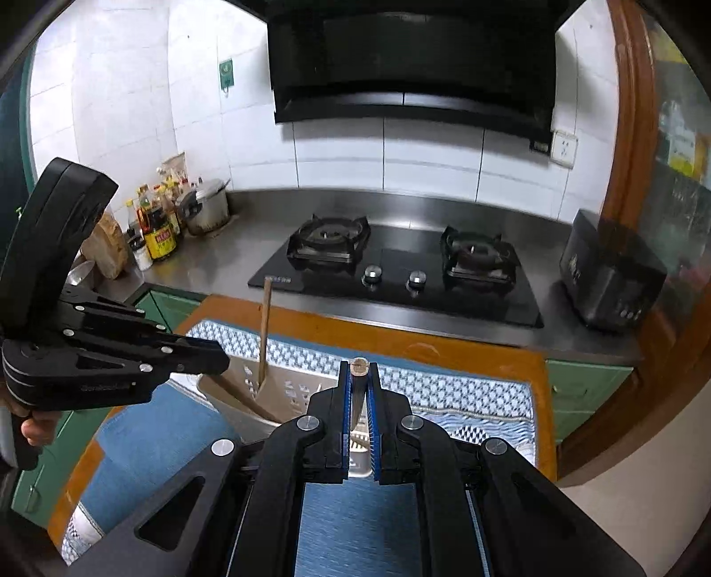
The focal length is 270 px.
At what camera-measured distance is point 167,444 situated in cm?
31.5

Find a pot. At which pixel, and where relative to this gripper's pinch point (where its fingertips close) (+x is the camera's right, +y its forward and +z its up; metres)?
[205,209], offset (-0.577, 0.771, 0.396)

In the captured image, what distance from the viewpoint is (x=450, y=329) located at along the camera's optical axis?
54.1 centimetres

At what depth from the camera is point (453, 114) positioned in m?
0.624

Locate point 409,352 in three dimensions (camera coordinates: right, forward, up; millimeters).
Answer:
(99, 477, -90)

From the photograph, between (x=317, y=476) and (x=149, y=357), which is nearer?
(x=317, y=476)

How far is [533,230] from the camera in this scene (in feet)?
2.608

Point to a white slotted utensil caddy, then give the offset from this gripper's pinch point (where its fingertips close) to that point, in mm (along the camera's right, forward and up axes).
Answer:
[289,391], offset (-75, 165, -65)

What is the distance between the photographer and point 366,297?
0.630 m

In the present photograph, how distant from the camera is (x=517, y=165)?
0.700 m

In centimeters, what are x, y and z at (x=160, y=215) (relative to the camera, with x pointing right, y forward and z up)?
(-70.4, 77.5, 31.8)

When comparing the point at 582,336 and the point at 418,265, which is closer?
the point at 582,336

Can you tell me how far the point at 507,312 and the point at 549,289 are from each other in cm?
21.0

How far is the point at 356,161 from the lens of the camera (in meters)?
0.863

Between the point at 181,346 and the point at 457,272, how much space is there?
0.664 m

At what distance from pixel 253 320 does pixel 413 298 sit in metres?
0.360

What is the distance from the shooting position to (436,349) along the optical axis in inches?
18.83

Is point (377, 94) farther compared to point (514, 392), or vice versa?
point (377, 94)

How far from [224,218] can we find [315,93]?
0.613m

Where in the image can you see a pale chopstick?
(359,367)
